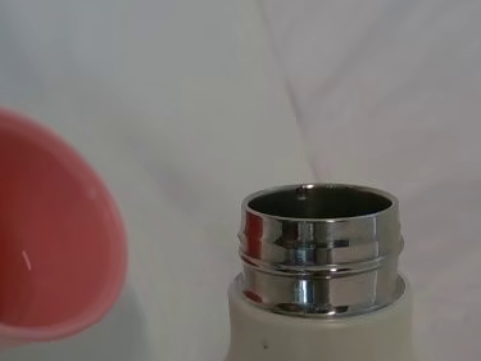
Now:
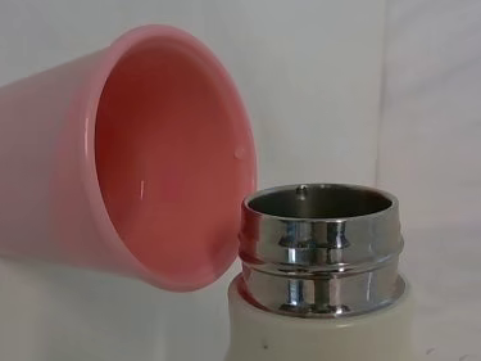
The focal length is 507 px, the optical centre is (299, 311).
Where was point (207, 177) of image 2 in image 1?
[73, 230]
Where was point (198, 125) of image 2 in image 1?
[44, 186]
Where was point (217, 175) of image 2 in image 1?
[81, 224]
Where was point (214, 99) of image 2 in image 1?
[44, 156]
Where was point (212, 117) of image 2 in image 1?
[52, 173]
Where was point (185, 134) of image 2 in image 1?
[39, 199]
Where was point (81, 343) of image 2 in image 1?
out of view
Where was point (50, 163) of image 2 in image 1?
out of view
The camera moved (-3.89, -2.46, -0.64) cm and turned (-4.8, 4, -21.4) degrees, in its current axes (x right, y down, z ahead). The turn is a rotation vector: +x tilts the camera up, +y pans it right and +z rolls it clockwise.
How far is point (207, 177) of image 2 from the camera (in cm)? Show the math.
In image 1: (73, 230)
Lens distortion: small
Corrected for the turn = (73, 230) rotated by (4.8, -4, 21.4) degrees = (80, 95)
Disparity in x = 80 - 207 = -127 px
Pixels from centre = 80 - 299 = -219 px
Depth = (focal length · move right - pixels from centre · move ahead) / disparity = (507 · (-3.89) - (-219) · (-0.64)) / (-127) = (-1972.23 - 140.16) / (-127) = -2112.39 / (-127) = 16.6 cm
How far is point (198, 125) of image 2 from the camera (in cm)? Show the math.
In image 1: (44, 186)
Lens distortion: small
Corrected for the turn = (44, 186) rotated by (4.8, -4, 21.4) degrees = (66, 37)
Disparity in x = 66 - 198 = -132 px
Pixels from centre = 66 - 299 = -233 px
Depth = (focal length · move right - pixels from centre · move ahead) / disparity = (507 · (-3.89) - (-233) · (-0.64)) / (-132) = (-1972.23 - 149.12) / (-132) = -2121.35 / (-132) = 16.1 cm
